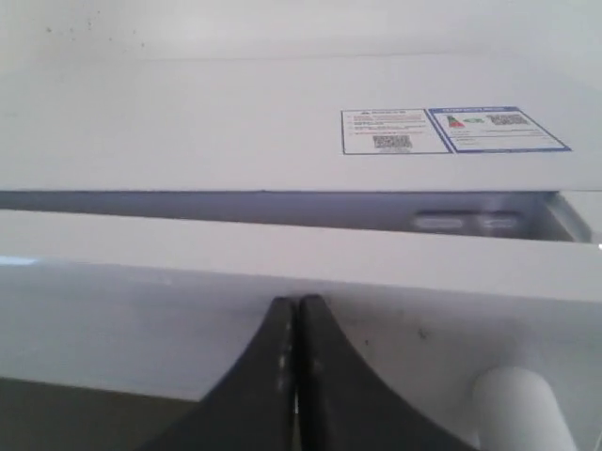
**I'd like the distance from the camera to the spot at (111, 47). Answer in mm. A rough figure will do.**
444

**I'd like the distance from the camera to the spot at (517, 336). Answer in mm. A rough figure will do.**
115

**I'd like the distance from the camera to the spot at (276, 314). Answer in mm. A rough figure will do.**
104

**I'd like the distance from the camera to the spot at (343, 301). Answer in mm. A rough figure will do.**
117

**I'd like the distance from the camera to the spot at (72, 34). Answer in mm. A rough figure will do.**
440

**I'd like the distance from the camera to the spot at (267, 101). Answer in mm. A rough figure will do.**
282

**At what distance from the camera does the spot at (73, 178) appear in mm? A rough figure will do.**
191

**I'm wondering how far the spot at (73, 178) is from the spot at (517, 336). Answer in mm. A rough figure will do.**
170

